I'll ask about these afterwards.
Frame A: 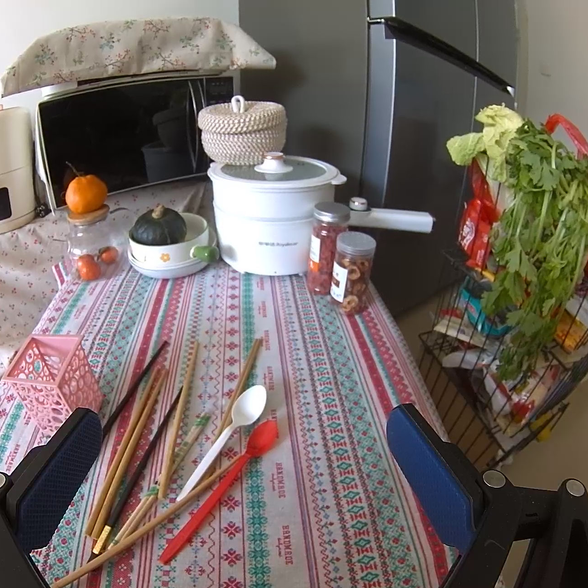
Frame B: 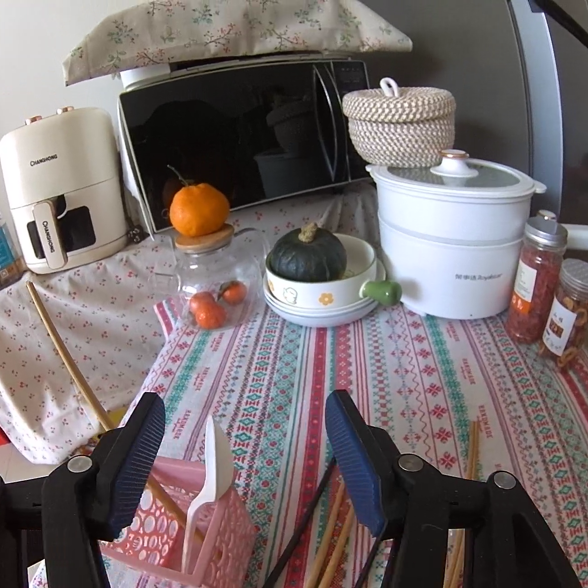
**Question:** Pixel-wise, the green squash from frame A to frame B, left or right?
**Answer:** Right

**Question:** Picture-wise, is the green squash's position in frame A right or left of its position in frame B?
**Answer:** Left

